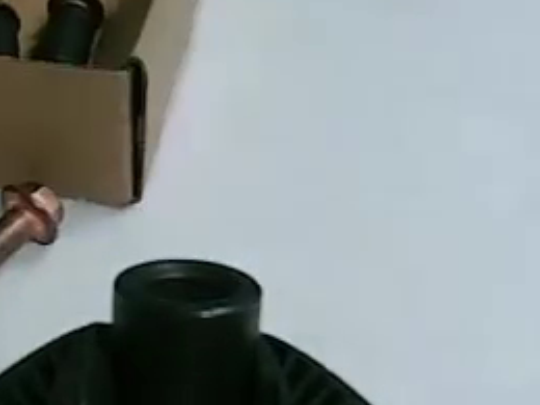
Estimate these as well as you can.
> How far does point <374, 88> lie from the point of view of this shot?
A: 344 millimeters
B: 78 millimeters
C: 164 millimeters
A: 344 millimeters
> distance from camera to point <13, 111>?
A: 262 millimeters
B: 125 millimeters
A: 262 millimeters
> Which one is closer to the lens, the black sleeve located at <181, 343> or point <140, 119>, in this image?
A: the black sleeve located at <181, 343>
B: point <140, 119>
A: the black sleeve located at <181, 343>
